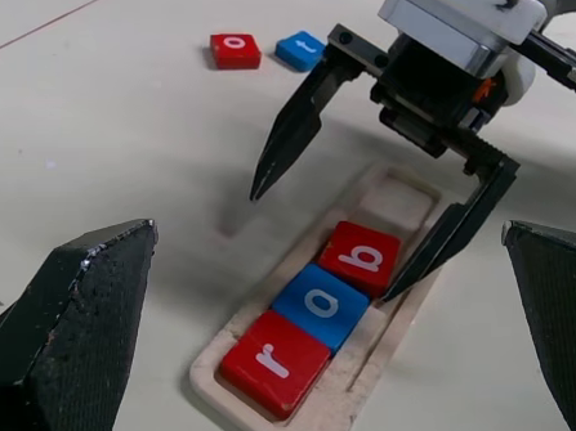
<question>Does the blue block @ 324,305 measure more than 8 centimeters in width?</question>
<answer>no</answer>
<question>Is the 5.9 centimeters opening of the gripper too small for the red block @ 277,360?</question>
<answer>no</answer>
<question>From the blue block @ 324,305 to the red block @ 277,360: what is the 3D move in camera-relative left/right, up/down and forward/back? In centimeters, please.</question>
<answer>left: 2.0 centimeters, down: 1.7 centimeters, back: 2.2 centimeters</answer>
